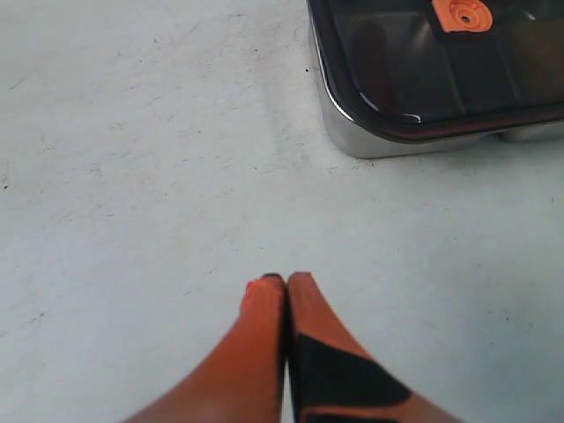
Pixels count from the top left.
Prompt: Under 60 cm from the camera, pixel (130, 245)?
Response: yes

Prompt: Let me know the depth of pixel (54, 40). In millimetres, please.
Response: 324 mm

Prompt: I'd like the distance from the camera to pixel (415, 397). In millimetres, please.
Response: 65 mm

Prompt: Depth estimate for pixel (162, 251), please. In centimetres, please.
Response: 27.8 cm

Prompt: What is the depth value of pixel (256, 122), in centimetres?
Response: 31.4 cm

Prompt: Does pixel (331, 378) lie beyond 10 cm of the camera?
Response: no

